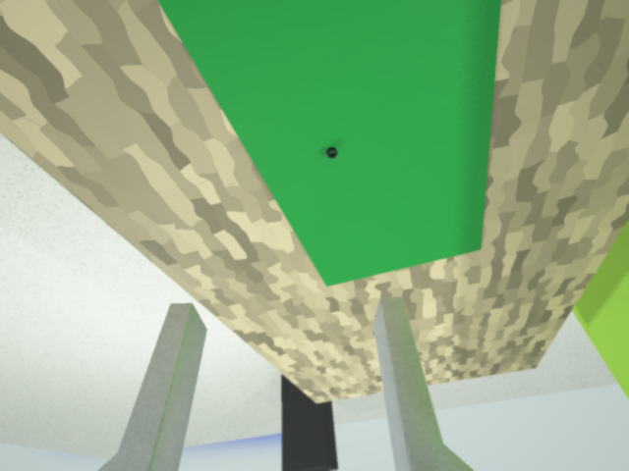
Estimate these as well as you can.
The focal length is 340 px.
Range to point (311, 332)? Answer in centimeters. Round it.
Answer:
It's 63 cm away.
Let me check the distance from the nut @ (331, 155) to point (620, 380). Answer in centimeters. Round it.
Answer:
Approximately 99 cm.
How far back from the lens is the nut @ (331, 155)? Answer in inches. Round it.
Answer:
13 in.
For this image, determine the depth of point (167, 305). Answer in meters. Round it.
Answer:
Around 1.79 m.
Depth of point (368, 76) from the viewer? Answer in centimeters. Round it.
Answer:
27 cm, roughly.
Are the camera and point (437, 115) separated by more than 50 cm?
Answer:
nope
